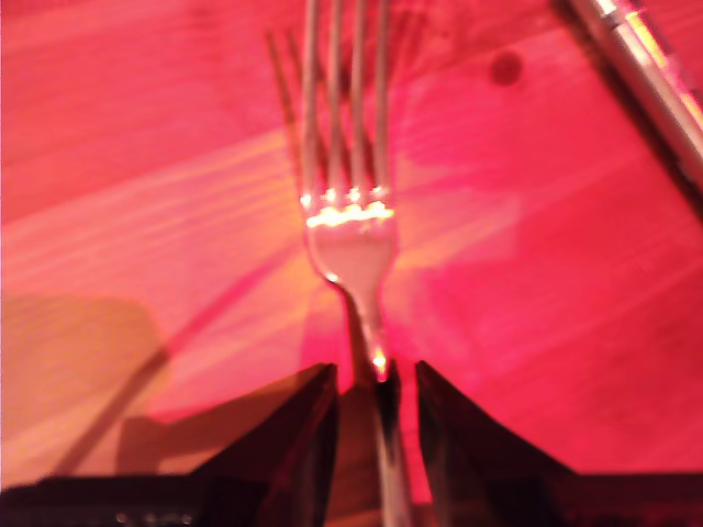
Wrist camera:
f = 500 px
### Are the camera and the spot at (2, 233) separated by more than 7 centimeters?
yes

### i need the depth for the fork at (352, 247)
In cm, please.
15 centimeters

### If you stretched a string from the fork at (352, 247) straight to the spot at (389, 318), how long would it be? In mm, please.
24 millimeters

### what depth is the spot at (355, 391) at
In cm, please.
14 centimeters

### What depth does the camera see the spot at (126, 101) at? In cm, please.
13 centimeters

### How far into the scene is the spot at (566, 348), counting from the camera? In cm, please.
16 centimeters

